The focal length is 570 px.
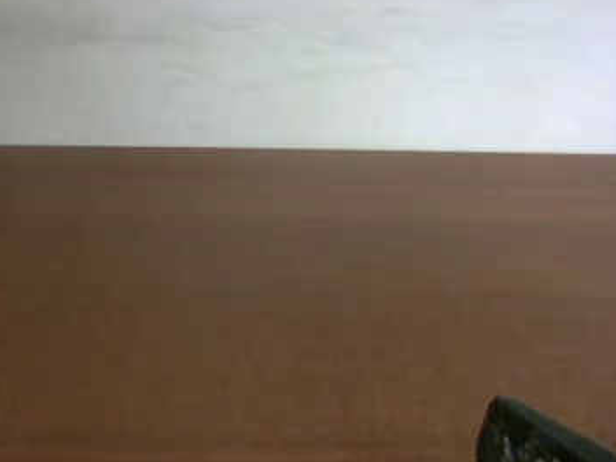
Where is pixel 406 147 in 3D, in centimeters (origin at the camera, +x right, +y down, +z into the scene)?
(10.5, -9.1, 64.3)

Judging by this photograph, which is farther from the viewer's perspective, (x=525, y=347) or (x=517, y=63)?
(x=517, y=63)

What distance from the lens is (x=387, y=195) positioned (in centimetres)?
55.0

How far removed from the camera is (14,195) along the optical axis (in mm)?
496

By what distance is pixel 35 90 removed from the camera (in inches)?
22.17

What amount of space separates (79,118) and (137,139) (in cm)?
6.6

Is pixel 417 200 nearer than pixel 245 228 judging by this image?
No

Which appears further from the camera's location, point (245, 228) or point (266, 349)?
point (245, 228)

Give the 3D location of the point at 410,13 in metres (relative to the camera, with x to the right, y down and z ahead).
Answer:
(0.097, -0.212, 0.568)

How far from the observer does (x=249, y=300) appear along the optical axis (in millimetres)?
396

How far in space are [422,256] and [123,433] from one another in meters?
0.267

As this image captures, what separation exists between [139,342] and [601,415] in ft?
0.876

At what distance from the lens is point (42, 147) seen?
588mm

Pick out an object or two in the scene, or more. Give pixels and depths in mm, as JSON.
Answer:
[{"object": "pale wall", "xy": [217, 11], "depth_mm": 546}]

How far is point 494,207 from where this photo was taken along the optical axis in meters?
0.544

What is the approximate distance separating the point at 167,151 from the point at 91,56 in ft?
0.407

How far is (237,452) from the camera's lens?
0.289 metres

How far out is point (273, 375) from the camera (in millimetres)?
338
